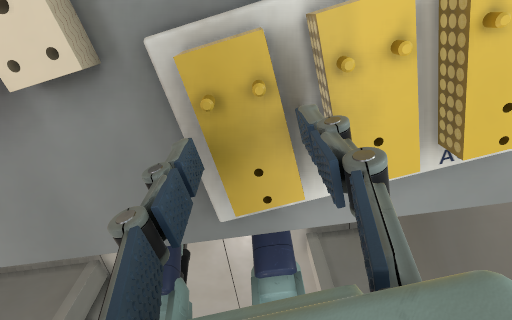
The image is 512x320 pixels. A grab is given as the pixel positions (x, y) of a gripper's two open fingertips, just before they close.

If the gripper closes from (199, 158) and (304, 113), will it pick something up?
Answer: Yes

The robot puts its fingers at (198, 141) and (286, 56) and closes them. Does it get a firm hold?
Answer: Yes

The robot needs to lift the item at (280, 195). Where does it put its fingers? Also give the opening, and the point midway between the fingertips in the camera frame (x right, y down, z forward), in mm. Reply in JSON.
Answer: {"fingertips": [[197, 139], [298, 111]], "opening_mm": 77, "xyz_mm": [-6, -25, 212]}

